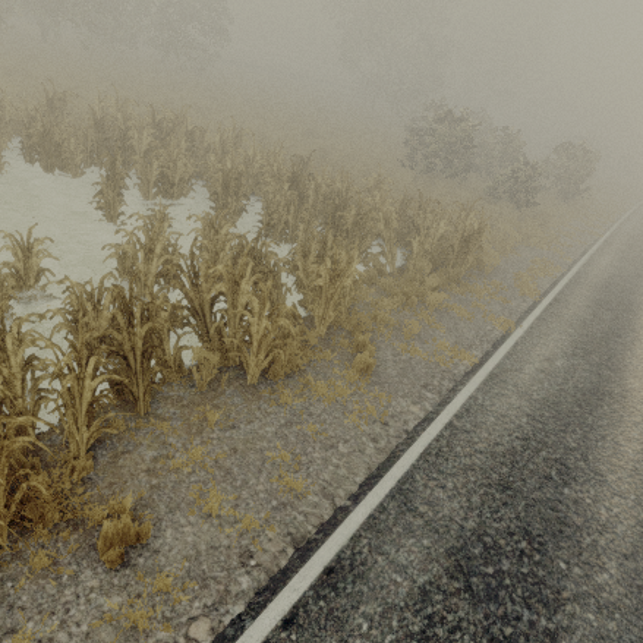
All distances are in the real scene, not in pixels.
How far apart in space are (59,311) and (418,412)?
18.8ft

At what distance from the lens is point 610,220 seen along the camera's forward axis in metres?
28.9

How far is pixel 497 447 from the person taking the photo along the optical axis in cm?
716

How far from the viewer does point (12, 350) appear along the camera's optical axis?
17.7ft

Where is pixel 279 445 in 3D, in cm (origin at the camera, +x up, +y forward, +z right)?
(-168, 624, -58)

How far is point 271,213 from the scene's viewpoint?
42.3ft

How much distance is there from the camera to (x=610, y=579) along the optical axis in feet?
18.0

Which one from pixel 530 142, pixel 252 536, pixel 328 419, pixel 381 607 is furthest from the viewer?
pixel 530 142

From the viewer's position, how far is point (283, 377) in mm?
7271

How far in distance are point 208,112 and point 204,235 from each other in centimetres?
1728

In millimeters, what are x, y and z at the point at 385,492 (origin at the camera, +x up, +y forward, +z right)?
(-2170, 5878, 806)

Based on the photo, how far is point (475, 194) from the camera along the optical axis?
24.0m

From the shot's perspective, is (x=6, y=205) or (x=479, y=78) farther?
(x=479, y=78)

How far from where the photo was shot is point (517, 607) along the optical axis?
4.89 metres

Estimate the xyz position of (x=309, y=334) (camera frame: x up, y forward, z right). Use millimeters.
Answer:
(-241, 8041, -210)

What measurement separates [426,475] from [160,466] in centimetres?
346

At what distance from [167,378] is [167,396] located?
363 millimetres

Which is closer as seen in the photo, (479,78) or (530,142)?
(479,78)

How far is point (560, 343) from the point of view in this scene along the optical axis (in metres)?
11.1

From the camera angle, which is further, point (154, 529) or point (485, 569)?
point (485, 569)

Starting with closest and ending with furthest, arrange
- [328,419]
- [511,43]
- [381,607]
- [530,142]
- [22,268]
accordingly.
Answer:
[381,607], [328,419], [22,268], [511,43], [530,142]

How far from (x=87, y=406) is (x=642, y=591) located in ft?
21.8

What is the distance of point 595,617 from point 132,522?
503 cm
